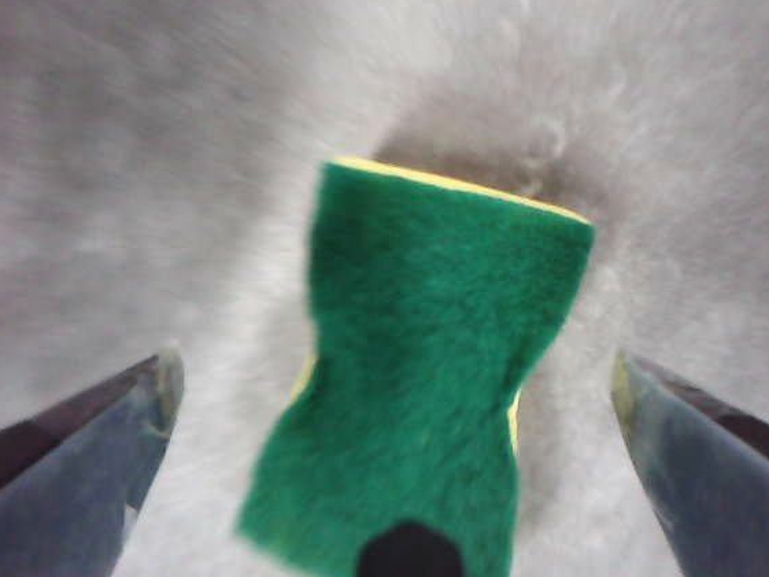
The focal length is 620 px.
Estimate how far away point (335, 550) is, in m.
0.148
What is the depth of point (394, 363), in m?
0.146
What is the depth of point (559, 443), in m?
0.175
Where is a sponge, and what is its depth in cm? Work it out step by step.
Position in the image: (446, 278)
Endpoints: (375, 545), (463, 183)
Size in the image = √((463 - 375)² + (545 - 183)²) = 373 px
Physical size ≈ 8.8 cm
Depth = focal length · physical size / size in the image = 620 · 8.8 / 373 = 14.6 cm
